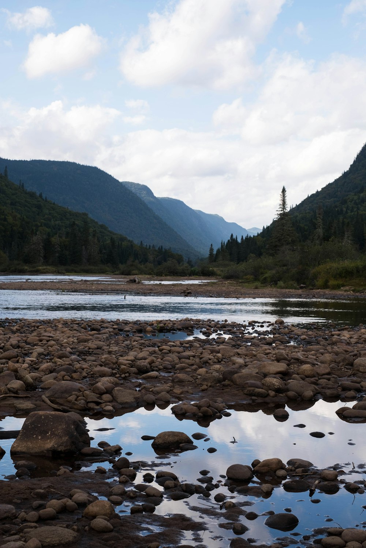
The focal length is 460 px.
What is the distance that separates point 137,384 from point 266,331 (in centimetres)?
914

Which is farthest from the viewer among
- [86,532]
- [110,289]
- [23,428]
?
[110,289]

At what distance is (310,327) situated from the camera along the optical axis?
64.8ft

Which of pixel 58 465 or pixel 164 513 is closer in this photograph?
pixel 164 513

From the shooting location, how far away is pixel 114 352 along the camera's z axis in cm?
1266

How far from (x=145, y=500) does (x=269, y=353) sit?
8439mm

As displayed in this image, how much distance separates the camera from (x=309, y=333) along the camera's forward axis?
17297 mm

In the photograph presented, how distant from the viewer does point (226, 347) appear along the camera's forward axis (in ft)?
42.9

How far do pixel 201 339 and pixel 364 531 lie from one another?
1165 centimetres

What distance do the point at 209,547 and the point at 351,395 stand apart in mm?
5962

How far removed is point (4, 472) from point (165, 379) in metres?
5.09

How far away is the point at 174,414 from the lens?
8109mm

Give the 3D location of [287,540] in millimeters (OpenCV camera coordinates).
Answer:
(952, 2424, 4172)

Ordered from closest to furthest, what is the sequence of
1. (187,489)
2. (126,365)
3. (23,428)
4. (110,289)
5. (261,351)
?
1. (187,489)
2. (23,428)
3. (126,365)
4. (261,351)
5. (110,289)

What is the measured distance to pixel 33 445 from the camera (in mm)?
6102

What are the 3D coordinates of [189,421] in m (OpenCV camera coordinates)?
(0.11, 2.50, 7.75)

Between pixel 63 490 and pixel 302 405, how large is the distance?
528 centimetres

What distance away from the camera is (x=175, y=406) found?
8.21 metres

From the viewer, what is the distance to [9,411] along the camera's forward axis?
7.97 m

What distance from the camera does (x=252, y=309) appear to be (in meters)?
29.1

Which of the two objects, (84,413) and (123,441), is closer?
(123,441)

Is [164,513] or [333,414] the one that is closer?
[164,513]

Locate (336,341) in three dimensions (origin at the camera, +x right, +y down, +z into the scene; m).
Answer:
(5.09, 2.24, 15.27)
